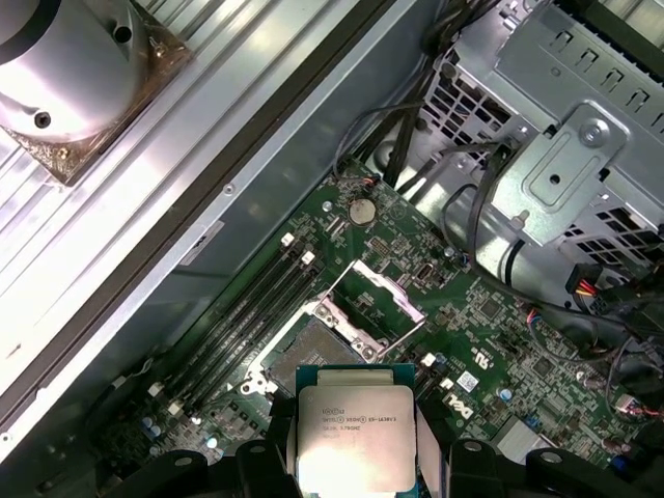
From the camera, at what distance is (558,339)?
310 mm

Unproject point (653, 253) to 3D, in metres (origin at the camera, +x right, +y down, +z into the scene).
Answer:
(0.203, 0.000, 0.256)

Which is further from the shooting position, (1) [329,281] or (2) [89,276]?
(2) [89,276]

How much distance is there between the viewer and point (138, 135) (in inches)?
13.92

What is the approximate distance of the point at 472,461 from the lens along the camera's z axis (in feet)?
0.329

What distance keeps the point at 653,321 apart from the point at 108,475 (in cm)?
37.0

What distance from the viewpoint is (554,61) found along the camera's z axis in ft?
0.796

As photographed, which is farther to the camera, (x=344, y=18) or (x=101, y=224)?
(x=101, y=224)

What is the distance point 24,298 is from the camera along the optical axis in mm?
347

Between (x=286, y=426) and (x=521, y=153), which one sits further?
(x=521, y=153)

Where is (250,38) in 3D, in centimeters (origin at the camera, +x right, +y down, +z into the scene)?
(-7.1, -18.7, 35.5)

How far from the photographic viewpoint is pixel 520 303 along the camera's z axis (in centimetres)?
31.3

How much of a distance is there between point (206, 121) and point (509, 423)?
34.3cm

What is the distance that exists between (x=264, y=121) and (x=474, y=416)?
0.261 metres

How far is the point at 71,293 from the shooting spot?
0.346 m

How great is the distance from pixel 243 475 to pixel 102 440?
28.2cm

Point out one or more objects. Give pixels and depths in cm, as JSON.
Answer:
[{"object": "cpu cover", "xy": [380, 301], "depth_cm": 31.6}]

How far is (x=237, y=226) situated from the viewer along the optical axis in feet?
0.789
